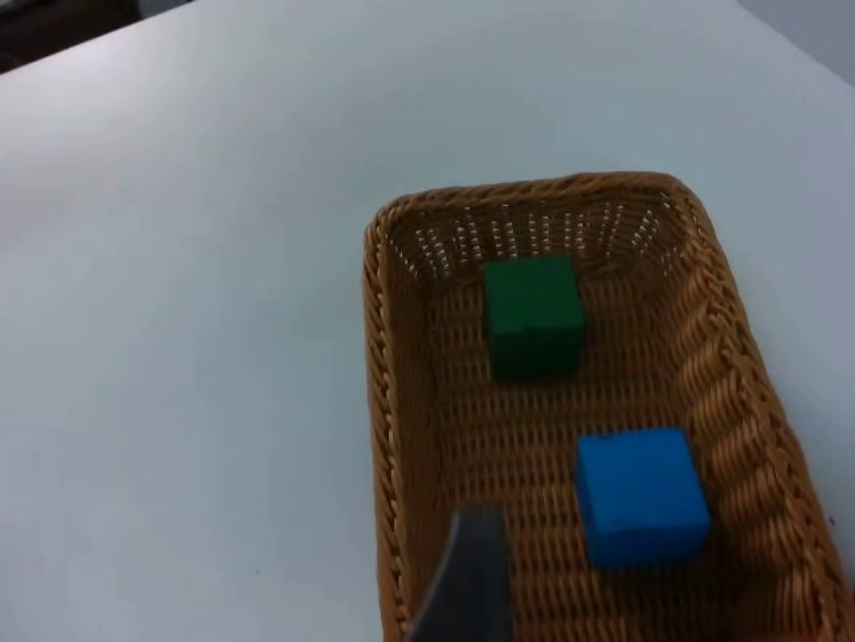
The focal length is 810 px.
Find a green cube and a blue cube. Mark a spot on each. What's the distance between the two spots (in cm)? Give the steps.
Green cube: at (533, 317), depth: about 42.9 cm
Blue cube: at (640, 496), depth: about 37.0 cm
Gap across the image: about 9.2 cm
Depth gap = 42.9 - 37.0 = 5.9 cm
Total distance = sqrt(gap across the image^2 + depth gap^2) = sqrt(9.2^2 + 5.9^2) = 10.9 cm
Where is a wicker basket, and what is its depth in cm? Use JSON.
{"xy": [389, 403], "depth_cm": 40.5}
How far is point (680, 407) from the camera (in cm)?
44.7
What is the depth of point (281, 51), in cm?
66.0
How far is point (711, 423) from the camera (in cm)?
42.2
